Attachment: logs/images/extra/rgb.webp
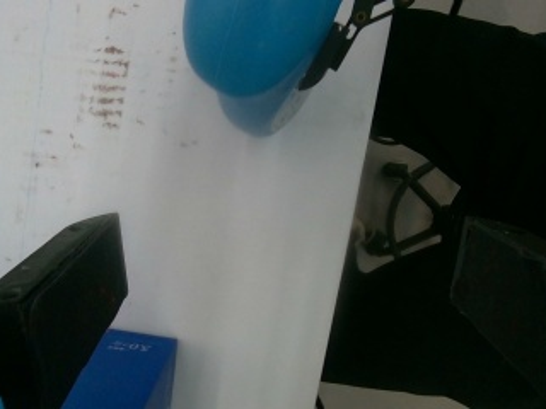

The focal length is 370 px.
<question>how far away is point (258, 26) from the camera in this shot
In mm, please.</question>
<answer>160 millimetres</answer>
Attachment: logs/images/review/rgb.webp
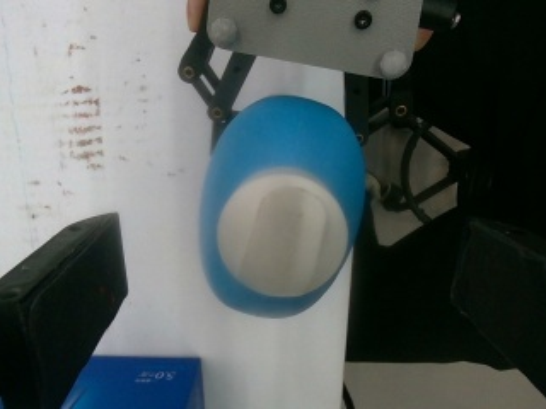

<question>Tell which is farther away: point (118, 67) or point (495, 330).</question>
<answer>point (118, 67)</answer>
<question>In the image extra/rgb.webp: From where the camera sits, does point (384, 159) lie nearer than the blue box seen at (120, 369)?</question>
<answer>no</answer>
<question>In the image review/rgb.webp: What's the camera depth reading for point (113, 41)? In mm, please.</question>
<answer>306 millimetres</answer>
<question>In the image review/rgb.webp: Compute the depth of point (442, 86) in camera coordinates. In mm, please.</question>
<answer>467 millimetres</answer>
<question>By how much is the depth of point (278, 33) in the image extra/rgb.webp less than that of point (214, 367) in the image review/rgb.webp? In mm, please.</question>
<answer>198 millimetres</answer>
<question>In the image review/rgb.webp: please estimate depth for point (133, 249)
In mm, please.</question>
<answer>336 millimetres</answer>
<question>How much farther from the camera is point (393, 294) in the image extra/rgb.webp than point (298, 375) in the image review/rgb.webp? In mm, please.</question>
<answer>141 millimetres</answer>
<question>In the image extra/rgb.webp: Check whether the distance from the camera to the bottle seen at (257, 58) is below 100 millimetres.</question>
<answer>no</answer>
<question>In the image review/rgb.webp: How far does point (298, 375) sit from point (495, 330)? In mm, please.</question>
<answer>315 millimetres</answer>
